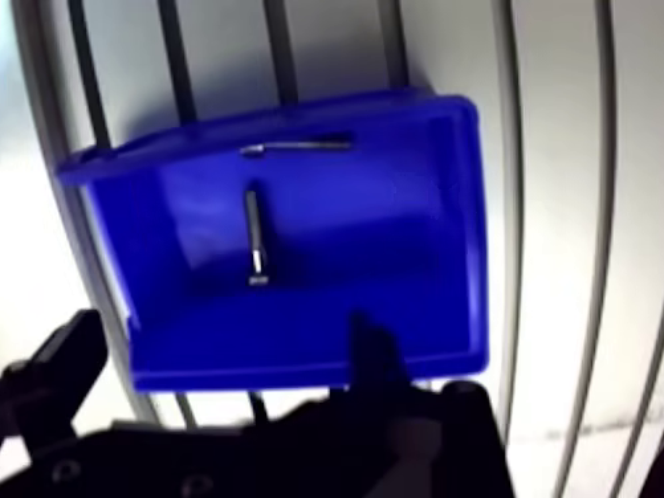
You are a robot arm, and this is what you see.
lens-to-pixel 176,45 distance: 9 inches.
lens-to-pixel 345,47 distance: 8 inches.
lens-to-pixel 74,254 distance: 10 inches.
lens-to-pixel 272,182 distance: 9 inches.
